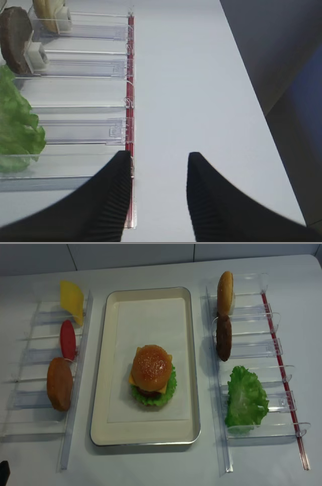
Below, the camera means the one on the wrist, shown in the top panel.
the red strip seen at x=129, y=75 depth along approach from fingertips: 28.5 centimeters
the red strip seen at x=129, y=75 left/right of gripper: left
